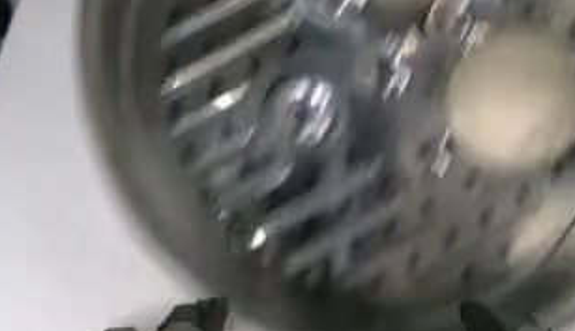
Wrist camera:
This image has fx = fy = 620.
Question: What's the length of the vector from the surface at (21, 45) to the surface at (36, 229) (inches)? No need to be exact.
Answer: Straight line: 6 in.

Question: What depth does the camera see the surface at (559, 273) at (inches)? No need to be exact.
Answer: Depth: 12 in.

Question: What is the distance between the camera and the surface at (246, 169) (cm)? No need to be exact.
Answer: Depth: 34 cm.

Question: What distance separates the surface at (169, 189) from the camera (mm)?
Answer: 325 mm or so.

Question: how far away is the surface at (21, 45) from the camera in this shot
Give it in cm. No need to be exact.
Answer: 49 cm from the camera.

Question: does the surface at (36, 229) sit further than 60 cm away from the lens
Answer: No

